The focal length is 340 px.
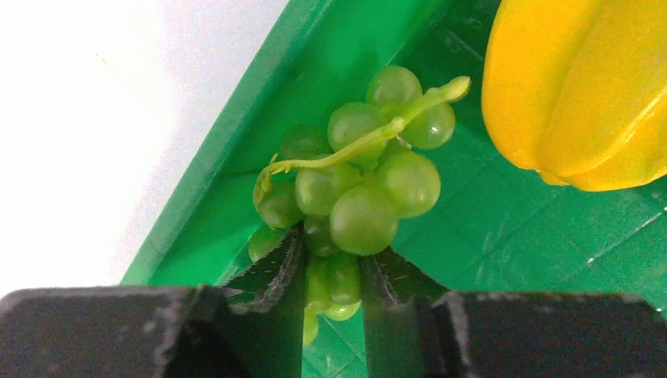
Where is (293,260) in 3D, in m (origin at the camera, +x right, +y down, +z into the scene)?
(-0.013, 0.020, 0.100)

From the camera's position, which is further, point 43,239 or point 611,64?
point 43,239

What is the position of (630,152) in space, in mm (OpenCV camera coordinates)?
(71, -9, 81)

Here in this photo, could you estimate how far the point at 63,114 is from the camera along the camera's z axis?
0.772ft

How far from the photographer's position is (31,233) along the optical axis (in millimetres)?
275

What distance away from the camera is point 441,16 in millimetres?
130

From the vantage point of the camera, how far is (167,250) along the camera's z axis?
0.127m

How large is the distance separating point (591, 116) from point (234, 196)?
0.114 meters

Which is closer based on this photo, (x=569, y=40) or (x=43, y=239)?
(x=569, y=40)

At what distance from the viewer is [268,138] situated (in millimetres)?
116

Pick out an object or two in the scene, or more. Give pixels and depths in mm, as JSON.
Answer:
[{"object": "ribbed yellow fruit", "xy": [583, 87], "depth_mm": 80}, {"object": "grapes", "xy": [354, 190], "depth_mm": 98}]

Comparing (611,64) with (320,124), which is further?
(320,124)

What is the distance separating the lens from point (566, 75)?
0.082 meters

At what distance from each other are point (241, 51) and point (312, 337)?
141 millimetres

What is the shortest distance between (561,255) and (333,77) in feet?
0.354

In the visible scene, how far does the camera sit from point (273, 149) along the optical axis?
0.399 ft

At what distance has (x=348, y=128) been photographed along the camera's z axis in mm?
102

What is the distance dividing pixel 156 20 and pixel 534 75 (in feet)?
0.643
